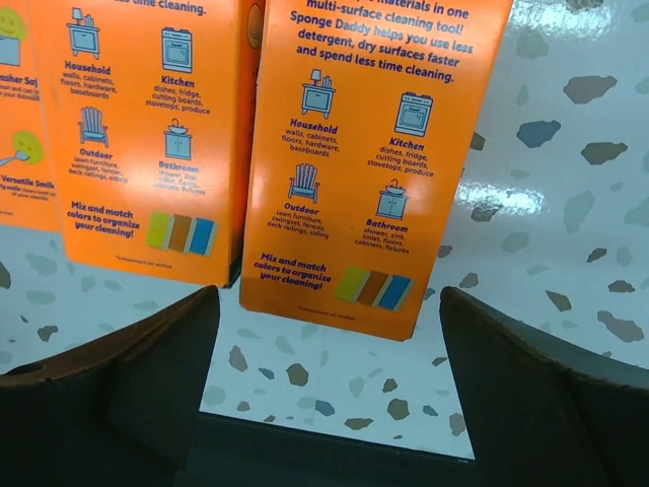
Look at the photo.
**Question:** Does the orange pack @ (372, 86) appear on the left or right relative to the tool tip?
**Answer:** right

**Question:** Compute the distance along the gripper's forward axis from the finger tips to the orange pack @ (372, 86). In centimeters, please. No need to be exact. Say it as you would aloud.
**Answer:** three centimetres

